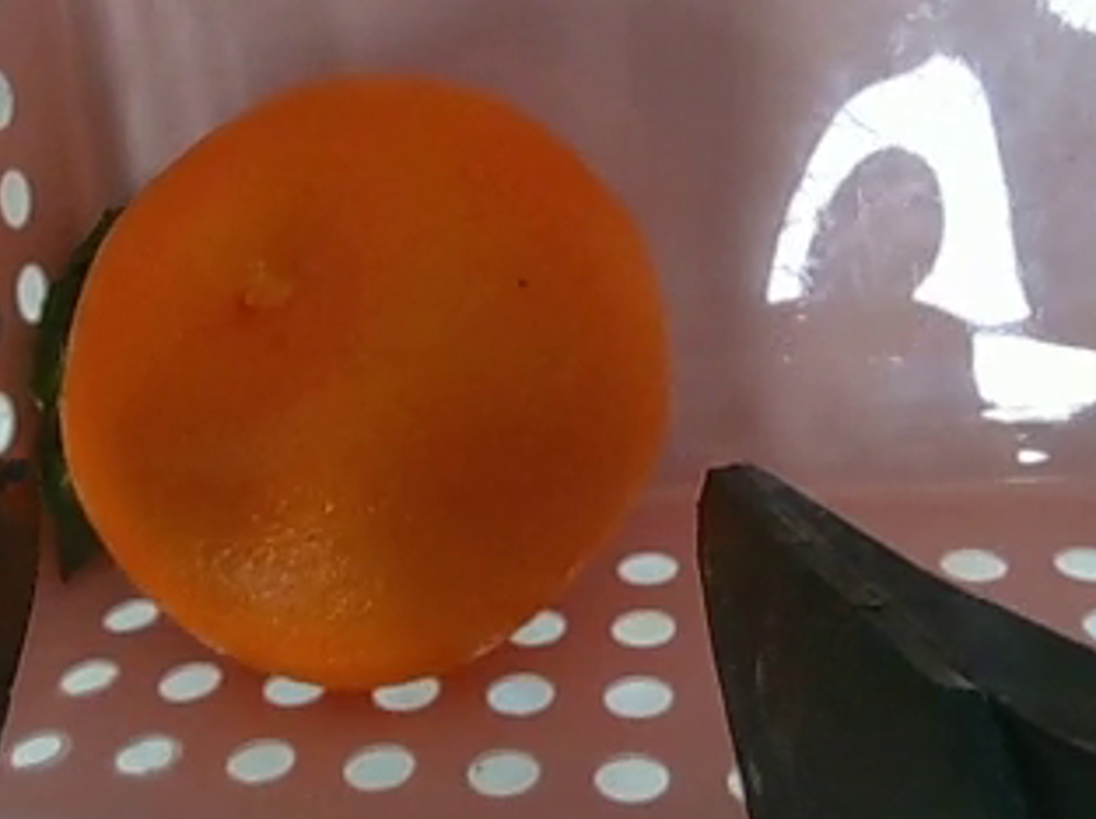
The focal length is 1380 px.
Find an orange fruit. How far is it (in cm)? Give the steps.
Pixel: (362, 404)
Edges: (147, 594), (580, 161)
Span in the image = √((580 - 147)² + (594 - 161)²) = 612 px
Physical span ≈ 7.3 cm
Distance = focal length × physical span / span in the image = 1380 × 7.3 / 612 = 16.5 cm
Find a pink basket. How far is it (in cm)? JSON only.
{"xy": [1041, 78], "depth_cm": 18.7}
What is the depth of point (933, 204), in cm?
19.4
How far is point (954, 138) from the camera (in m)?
0.192
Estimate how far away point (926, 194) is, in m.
0.194
